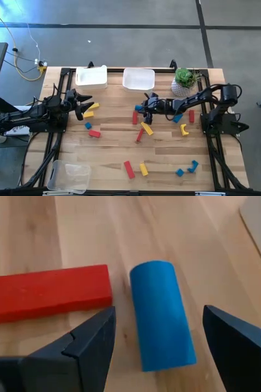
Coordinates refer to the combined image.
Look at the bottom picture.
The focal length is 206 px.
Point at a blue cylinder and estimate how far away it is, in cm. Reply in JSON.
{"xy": [160, 319], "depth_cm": 11.4}
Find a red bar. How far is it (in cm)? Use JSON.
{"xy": [40, 293], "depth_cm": 12.3}
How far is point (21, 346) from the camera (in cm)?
12.1
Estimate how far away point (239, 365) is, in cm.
7.3
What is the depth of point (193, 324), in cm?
14.8
